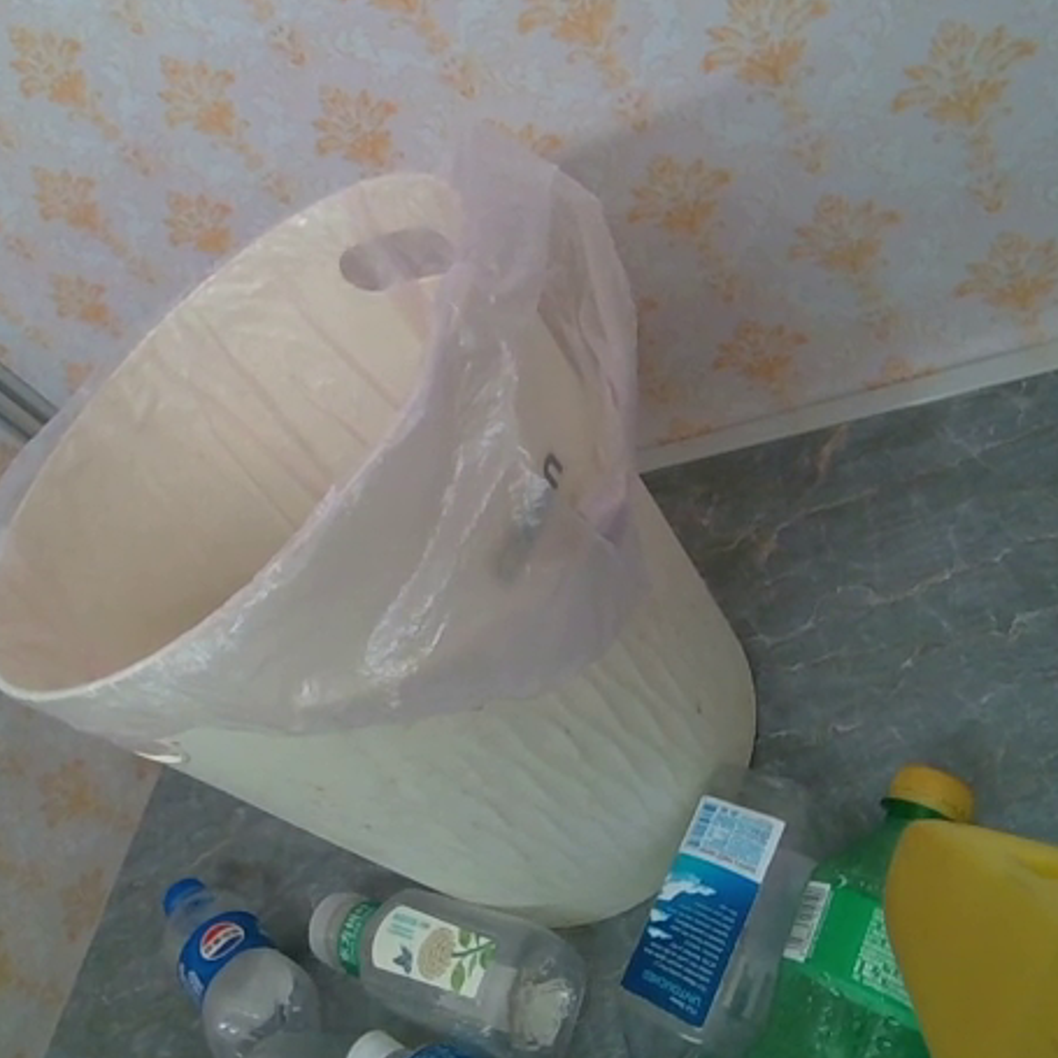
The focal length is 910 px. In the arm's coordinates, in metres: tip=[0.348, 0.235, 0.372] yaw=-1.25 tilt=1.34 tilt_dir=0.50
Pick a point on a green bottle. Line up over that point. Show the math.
Green bottle: pixel (842, 1024)
Where the gripper would land: below the picture
Gap right in the picture ≈ -0.037 m
Gap up in the picture ≈ 0.071 m
Picture right, in the arm's axes = (cos(yaw), sin(yaw)) = (cos(-1.25), sin(-1.25)) = (0.315, -0.949)
Picture up, in the arm's axes = (-sin(yaw), cos(yaw)) = (0.949, 0.315)
Move = gap right × picture right + gap up × picture up = -0.037 × (0.315, -0.949) + 0.071 × (0.949, 0.315) = (0.056, 0.057) m
Goal = tip + move = (0.348, 0.235) + (0.056, 0.057) = (0.404, 0.292) m
Length of the move = √(0.056² + 0.057²) = 0.080 m
Lined up already (within 0.02 m)? 0.080 ≥ 0.02, so no
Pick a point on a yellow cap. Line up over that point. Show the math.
Yellow cap: pixel (928, 787)
Where the gripper would land: below the picture
Gap right in the picture ≈ 0.021 m
Gap up in the picture ≈ 0.149 m
Picture right, in the arm's axes = (cos(yaw), sin(yaw)) = (cos(-1.25), sin(-1.25)) = (0.315, -0.949)
Picture up, in the arm's axes = (-sin(yaw), cos(yaw)) = (0.949, 0.315)
Move = gap right × picture right + gap up × picture up = 0.021 × (0.315, -0.949) + 0.149 × (0.949, 0.315) = (0.148, 0.027) m
Goal = tip + move = (0.348, 0.235) + (0.148, 0.027) = (0.496, 0.262) m
Length of the move = √(0.148² + 0.027²) = 0.150 m
Lined up already (within 0.02 m)? 0.150 ≥ 0.02, so no
